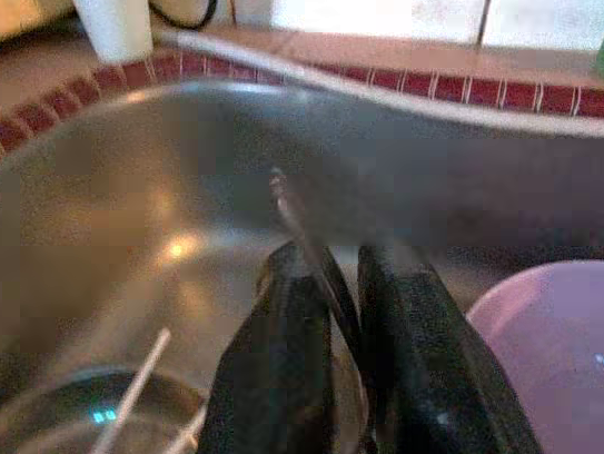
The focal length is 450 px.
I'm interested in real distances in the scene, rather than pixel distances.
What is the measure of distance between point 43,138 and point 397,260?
0.787 ft

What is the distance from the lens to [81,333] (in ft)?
0.906

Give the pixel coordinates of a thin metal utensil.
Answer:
[334, 286]

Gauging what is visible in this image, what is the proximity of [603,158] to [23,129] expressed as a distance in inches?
12.12

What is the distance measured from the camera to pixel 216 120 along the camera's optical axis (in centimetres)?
29.2

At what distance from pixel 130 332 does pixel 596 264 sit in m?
0.280

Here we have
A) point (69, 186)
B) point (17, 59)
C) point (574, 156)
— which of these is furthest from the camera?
point (17, 59)

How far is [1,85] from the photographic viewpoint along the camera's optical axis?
268 millimetres

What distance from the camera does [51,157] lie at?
9.88 inches

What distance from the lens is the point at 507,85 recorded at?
254mm

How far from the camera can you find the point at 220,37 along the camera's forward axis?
323 mm

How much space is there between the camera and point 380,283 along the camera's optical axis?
0.073 metres

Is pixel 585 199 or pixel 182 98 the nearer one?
pixel 585 199

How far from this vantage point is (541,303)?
0.806 feet

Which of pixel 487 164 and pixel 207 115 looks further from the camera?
pixel 207 115

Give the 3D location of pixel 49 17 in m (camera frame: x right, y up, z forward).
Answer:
(-0.175, 0.145, 0.305)

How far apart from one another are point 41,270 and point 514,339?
0.267 meters

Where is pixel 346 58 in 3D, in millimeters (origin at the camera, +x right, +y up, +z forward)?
(29, 111, 291)
